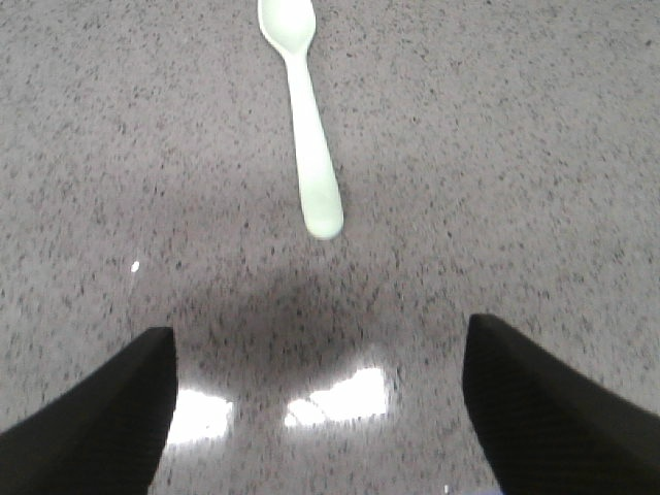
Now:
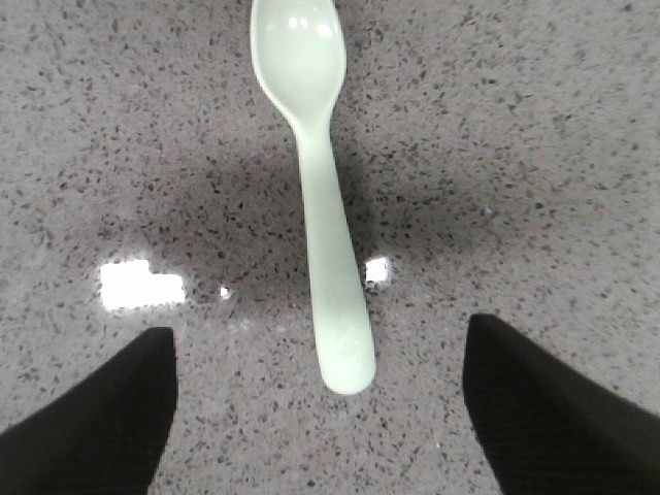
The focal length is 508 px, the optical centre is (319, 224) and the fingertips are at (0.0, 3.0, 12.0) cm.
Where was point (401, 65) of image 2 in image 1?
[351, 31]
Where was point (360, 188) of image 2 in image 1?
[329, 102]
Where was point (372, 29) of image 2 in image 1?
[332, 10]
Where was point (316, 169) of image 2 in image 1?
[298, 81]
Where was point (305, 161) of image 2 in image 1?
[291, 76]
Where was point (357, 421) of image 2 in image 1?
[332, 264]
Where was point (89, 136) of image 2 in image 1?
[156, 67]
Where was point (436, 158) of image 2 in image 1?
[377, 85]
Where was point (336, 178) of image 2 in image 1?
[312, 89]
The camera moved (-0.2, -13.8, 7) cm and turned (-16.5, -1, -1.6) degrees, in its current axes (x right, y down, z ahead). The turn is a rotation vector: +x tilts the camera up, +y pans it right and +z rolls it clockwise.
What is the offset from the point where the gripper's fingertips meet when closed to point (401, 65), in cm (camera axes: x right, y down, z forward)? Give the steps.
In image 1: (351, 31)
Lens distortion: small
Corrected for the turn = (351, 31) rotated by (16.5, 1, 1.6) degrees = (375, -162)
Parallax in y = -162 − 65 = -227 px
Pixels from centre = -162 − 224 = -386 px
Depth = (focal length × move down − pixels from centre × move ahead) / parallax = (508 × (-13.8) − (-386) × 7) / (-227) = (-7010.4 − (-2702)) / (-227) = -4308.4 / (-227) = 19.0 cm
Right of the camera = (x − centre x) × depth / focal length = (401 − 319) × 19.0 / 508 = 3.1 cm
Down from the camera = (y − centre y) × depth / focal length = (65 − 224) × 19.0 / 508 = -5.9 cm
From the fingertips = (right, down, depth) − fingertips = (3.1, -5.9, 19.0) − (0.0, 3.0, 12.0) = (3.1, -8.9, 7.0) cm
Between the fingers? no
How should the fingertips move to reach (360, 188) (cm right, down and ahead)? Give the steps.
In image 1: (329, 102)
Lens distortion: small
Corrected for the turn = (329, 102) rotated by (16.5, 1, 1.6) degrees = (346, -69)
Parallax in y = -69 − 188 = -257 px
Pixels from centre = -69 − 224 = -293 px
Depth = (focal length × move down − pixels from centre × move ahead) / parallax = (508 × (-13.8) − (-293) × 7) / (-257) = (-7010.4 − (-2051)) / (-257) = -4959.4 / (-257) = 19.3 cm
Right of the camera = (x − centre x) × depth / focal length = (360 − 319) × 19.3 / 508 = 1.6 cm
Down from the camera = (y − centre y) × depth / focal length = (188 − 224) × 19.3 / 508 = -1.4 cm
From the fingertips = (right, down, depth) − fingertips = (1.6, -1.4, 19.3) − (0.0, 3.0, 12.0) = (1.6, -4.4, 7.3) cm
Between the fingers? no
